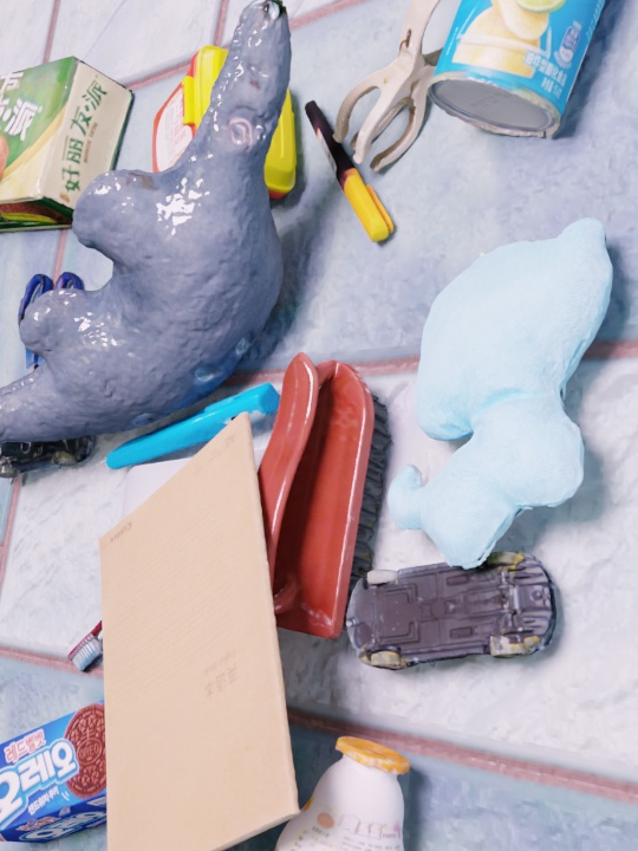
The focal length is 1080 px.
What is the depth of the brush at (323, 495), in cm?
57.3
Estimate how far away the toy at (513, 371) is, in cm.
51.8
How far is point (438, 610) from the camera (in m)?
0.503
